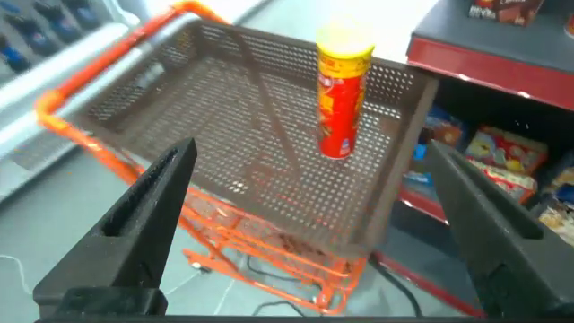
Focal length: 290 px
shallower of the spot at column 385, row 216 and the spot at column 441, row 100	The spot at column 385, row 216
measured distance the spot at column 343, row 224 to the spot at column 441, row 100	21.3 in
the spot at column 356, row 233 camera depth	16.5 in
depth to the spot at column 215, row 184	17.5 in
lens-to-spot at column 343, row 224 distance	17.1 in
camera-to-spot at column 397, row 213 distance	46.5 in
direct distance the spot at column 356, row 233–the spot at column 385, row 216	3.3 in
